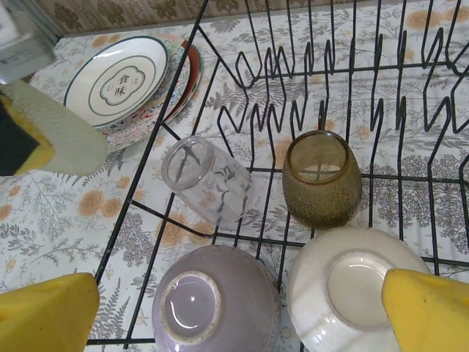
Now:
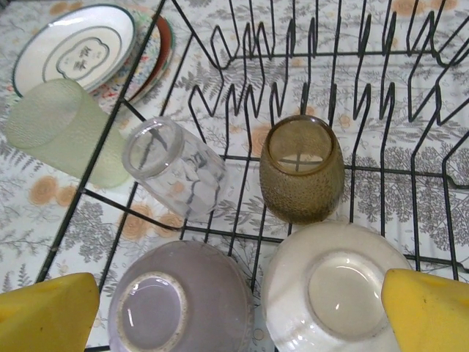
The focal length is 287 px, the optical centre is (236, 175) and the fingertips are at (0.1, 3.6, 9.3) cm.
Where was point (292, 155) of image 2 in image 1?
[312, 166]
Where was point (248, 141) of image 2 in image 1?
[272, 154]
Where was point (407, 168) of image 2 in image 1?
[426, 175]
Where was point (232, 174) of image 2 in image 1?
[258, 185]
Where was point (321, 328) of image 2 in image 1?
[340, 319]
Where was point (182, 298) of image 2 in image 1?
[216, 293]
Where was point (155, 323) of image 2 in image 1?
[194, 314]
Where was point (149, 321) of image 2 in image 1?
[188, 313]
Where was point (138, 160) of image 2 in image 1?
[175, 174]
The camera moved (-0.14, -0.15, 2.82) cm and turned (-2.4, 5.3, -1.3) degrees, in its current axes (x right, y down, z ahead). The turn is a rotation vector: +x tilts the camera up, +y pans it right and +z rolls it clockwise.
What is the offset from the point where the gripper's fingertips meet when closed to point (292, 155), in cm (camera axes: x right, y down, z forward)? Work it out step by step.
Match in image 1: (312, 166)
Lens distortion: small
Without the rotation = (312, 166) rotated by (2.4, -5.3, 1.3) degrees = (285, 156)
Shift in x = 285 - 292 = -7 px, too small to triangulate
Estimated depth ≈ 19.5 cm
Right of the camera = (x - centre x) × depth / focal length = (292 - 236) × 19.5 / 287 = 3.8 cm
Down from the camera = (y - centre y) × depth / focal length = (155 - 175) × 19.5 / 287 = -1.4 cm
From the fingertips = (right, down, depth) - fingertips = (3.8, -1.4, 19.5) - (0.1, 3.6, 9.3) = (3.7, -5.0, 10.2) cm
Would closing now pinch that exact spot? no
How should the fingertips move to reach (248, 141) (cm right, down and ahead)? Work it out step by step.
Match in image 1: (272, 154)
Lens distortion: small
Without the rotation = (272, 154) rotated by (2.4, -5.3, 1.3) degrees = (246, 143)
Shift in x = 246 - 248 = -2 px, too small to triangulate
Estimated depth ≈ 32.5 cm
Right of the camera = (x - centre x) × depth / focal length = (248 - 236) × 32.5 / 287 = 1.4 cm
Down from the camera = (y - centre y) × depth / focal length = (141 - 175) × 32.5 / 287 = -3.9 cm
From the fingertips = (right, down, depth) - fingertips = (1.4, -3.9, 32.5) - (0.1, 3.6, 9.3) = (1.3, -7.5, 23.2) cm
Would closing now pinch that exact spot? no
